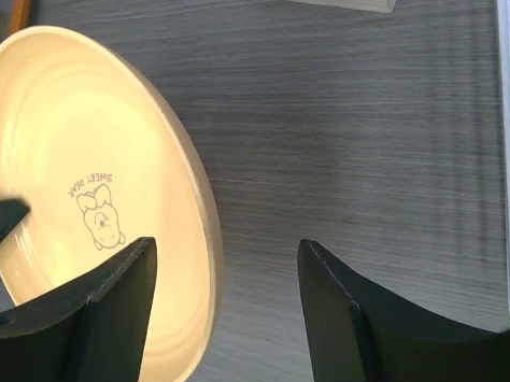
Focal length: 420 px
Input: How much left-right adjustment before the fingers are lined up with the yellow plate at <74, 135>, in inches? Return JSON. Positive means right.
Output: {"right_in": -3.4}
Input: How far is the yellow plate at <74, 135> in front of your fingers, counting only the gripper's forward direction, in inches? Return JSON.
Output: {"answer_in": 3.7}
